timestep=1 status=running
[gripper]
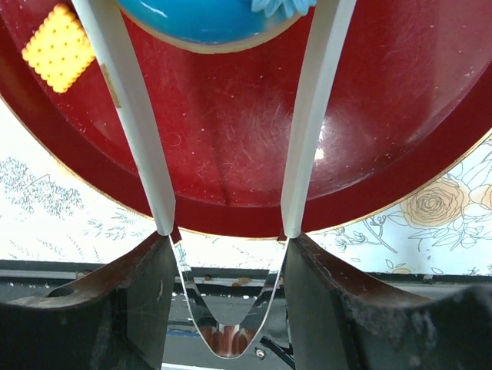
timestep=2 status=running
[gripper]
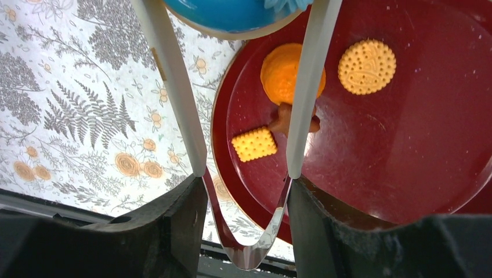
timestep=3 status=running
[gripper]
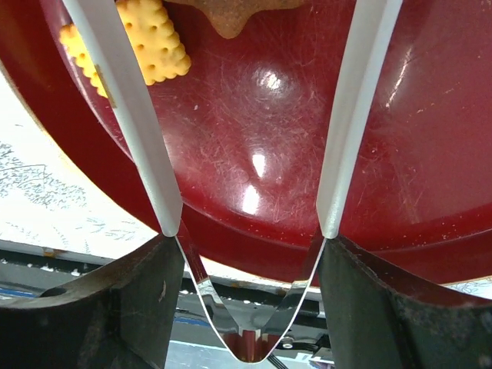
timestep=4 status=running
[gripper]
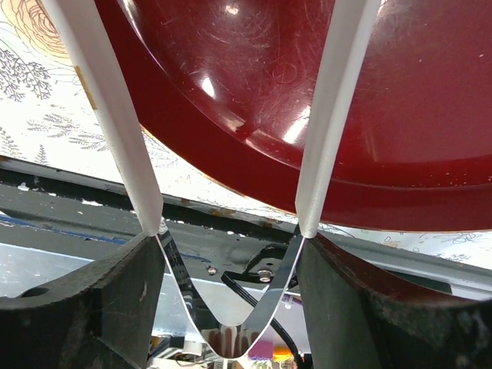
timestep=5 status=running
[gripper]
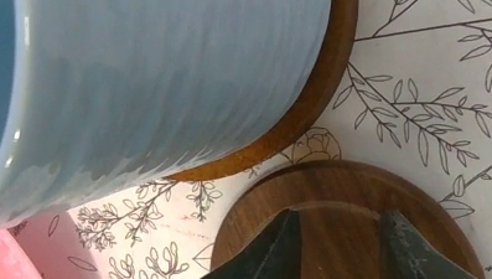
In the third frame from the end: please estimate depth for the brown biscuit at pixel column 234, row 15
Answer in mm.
The brown biscuit at pixel column 234, row 15 appears at a camera distance of 120 mm.

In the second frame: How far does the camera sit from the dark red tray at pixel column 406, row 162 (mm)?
The dark red tray at pixel column 406, row 162 sits 264 mm from the camera.

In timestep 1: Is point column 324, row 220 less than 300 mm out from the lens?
yes

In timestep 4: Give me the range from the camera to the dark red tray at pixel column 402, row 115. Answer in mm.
The dark red tray at pixel column 402, row 115 sits 155 mm from the camera.

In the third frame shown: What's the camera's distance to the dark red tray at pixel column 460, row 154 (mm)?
The camera sees the dark red tray at pixel column 460, row 154 at a depth of 162 mm.

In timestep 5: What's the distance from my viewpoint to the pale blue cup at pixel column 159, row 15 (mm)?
The range from the camera to the pale blue cup at pixel column 159, row 15 is 87 mm.

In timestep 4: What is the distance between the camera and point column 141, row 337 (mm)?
Relative to the camera, point column 141, row 337 sits at a depth of 105 mm.

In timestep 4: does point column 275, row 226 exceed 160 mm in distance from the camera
yes

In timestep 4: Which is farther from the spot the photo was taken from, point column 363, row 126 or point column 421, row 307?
Comparing how far point column 363, row 126 and point column 421, row 307 are from the camera, the farther is point column 363, row 126.

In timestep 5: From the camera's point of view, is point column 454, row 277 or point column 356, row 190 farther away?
Between point column 356, row 190 and point column 454, row 277, the one lying at greater depth is point column 356, row 190.

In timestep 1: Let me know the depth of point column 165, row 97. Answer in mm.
The camera sees point column 165, row 97 at a depth of 208 mm.

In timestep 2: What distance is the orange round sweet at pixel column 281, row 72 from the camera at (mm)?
Measured from the camera, the orange round sweet at pixel column 281, row 72 is 227 mm away.

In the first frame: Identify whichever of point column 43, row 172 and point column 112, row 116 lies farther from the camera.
Of point column 43, row 172 and point column 112, row 116, the camera is farther from point column 43, row 172.

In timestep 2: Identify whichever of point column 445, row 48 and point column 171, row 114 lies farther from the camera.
From the camera's viewpoint, the farther of point column 445, row 48 and point column 171, row 114 is point column 171, row 114.

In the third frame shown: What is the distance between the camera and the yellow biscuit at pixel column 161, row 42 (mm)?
The camera sees the yellow biscuit at pixel column 161, row 42 at a depth of 130 mm.

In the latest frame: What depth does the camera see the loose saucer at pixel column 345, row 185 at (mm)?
The image puts the loose saucer at pixel column 345, row 185 at a depth of 154 mm.

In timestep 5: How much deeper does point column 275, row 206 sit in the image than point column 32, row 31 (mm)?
Behind point column 32, row 31, at a greater camera distance, sits point column 275, row 206, by 95 mm.

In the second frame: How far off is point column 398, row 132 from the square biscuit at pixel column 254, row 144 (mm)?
The segment joining the square biscuit at pixel column 254, row 144 and point column 398, row 132 has a length of 149 mm.

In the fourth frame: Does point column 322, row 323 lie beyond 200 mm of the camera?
no

